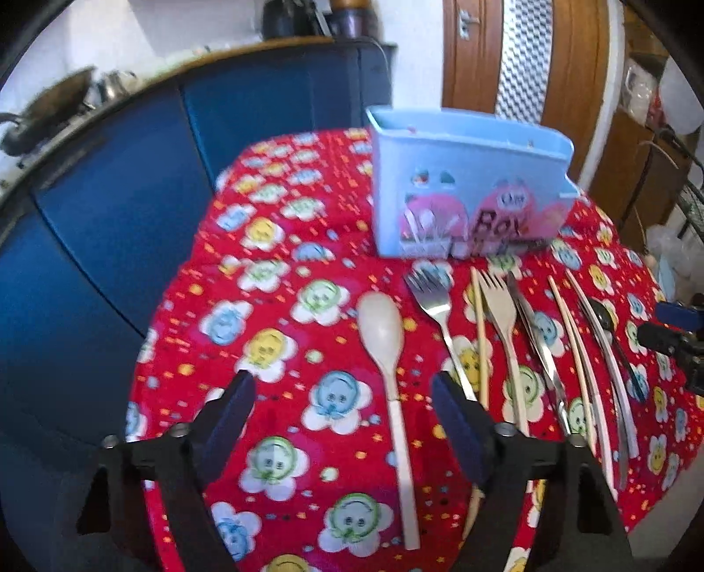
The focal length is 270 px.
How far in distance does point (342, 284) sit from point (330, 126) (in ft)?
3.200

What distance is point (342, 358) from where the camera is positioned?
167 millimetres

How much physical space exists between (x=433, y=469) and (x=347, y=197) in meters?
0.256

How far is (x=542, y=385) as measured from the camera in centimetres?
14.1

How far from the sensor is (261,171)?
0.328m

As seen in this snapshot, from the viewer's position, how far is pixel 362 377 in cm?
15.9

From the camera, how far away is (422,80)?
1068 mm

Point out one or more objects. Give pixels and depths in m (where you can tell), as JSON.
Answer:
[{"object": "dark spoon", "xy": [610, 326]}, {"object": "pale spoon", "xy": [387, 352], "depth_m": 0.162}, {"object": "blue box", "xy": [467, 194], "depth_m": 0.164}, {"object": "bench", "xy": [264, 211], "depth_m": 0.265}, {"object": "pale fork", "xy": [502, 326], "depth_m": 0.166}, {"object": "steel fork", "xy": [436, 308], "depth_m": 0.174}]

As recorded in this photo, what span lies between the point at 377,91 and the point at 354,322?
55.30 inches

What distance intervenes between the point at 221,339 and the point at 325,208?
0.532 ft

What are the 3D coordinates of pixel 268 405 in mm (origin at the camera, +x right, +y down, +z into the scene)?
(-47, 63, 151)

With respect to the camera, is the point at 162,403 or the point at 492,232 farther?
the point at 492,232

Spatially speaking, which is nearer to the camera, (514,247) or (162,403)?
(162,403)

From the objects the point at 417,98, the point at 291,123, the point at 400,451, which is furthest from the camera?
the point at 417,98

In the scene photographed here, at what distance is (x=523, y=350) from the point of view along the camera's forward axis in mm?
158

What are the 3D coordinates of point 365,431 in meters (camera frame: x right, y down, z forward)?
(0.011, 0.073, 0.140)

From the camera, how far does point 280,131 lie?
27.88 inches

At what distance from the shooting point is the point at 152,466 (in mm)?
51
